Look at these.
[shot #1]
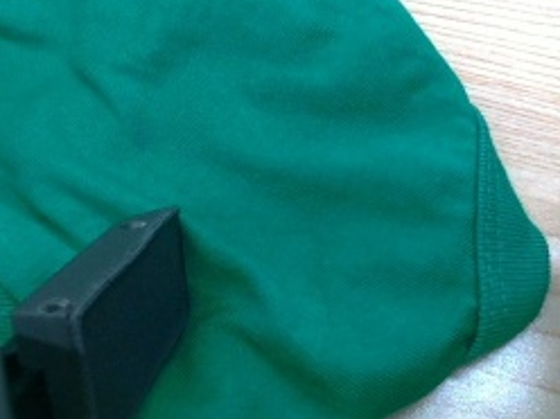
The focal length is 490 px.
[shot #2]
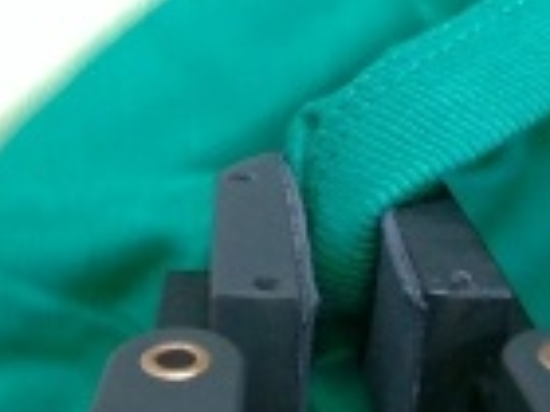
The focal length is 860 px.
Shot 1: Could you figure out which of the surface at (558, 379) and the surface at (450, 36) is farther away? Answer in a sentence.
Of the pair the surface at (558, 379) and the surface at (450, 36), the one farther out is the surface at (450, 36).
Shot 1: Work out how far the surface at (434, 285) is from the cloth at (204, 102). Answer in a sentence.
Measured point to point, the surface at (434, 285) and the cloth at (204, 102) are 57 millimetres apart.
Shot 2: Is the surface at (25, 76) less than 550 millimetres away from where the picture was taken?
Yep
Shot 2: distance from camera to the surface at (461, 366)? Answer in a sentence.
The surface at (461, 366) lies at roughly 75 millimetres from the camera.
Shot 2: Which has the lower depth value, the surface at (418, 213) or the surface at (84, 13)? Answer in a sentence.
Looking at the surface at (418, 213) and the surface at (84, 13), what sits nearer the lens is the surface at (418, 213).
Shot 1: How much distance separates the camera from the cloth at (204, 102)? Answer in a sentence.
Measured from the camera, the cloth at (204, 102) is 100 millimetres away.
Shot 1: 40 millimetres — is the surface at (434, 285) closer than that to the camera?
Nope
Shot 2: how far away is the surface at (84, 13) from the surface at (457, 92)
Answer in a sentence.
A straight line from the surface at (457, 92) to the surface at (84, 13) would be 173 millimetres long.
